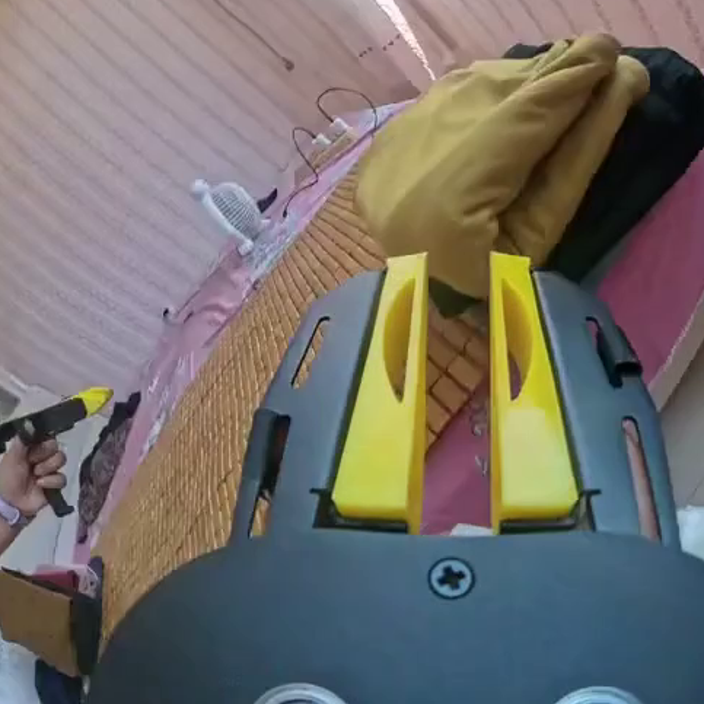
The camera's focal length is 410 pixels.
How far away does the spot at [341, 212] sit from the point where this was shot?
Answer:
31.7 inches
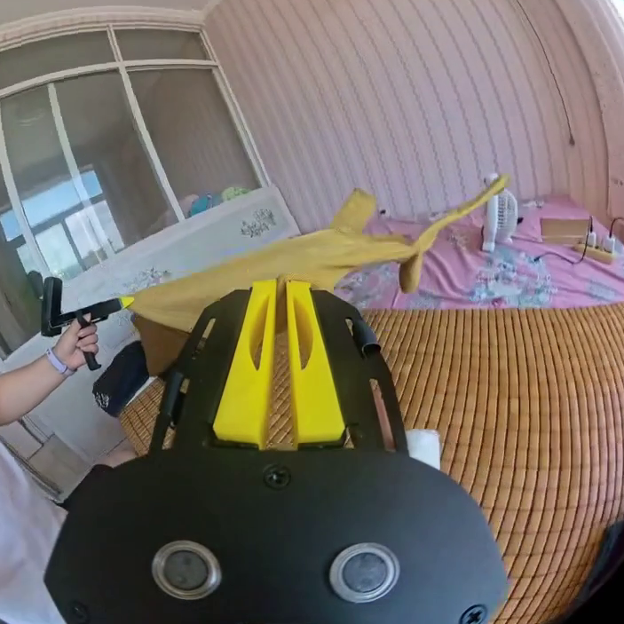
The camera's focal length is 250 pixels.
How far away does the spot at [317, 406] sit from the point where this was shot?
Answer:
2.7 inches
